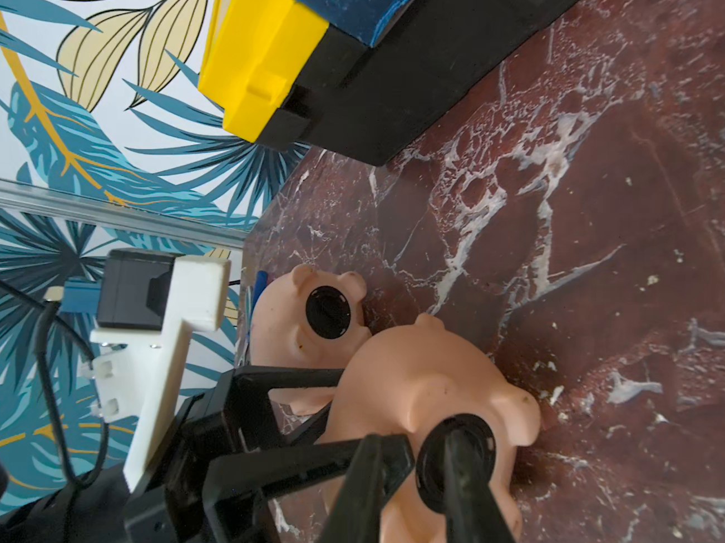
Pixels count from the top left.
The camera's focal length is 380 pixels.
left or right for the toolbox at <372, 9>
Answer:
Left.
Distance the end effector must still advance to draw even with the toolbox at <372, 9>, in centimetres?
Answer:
About 19.2 cm.
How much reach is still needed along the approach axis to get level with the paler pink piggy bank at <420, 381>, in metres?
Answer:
About 0.064 m.
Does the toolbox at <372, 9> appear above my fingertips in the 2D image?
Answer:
Yes.
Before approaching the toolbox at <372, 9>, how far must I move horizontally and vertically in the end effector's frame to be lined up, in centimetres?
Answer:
Left by 2.4 cm / up by 10.2 cm.
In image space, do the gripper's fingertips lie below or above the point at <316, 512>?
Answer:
Above.
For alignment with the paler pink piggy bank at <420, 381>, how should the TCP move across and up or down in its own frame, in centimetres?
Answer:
Right by 0.4 cm / down by 4.4 cm.
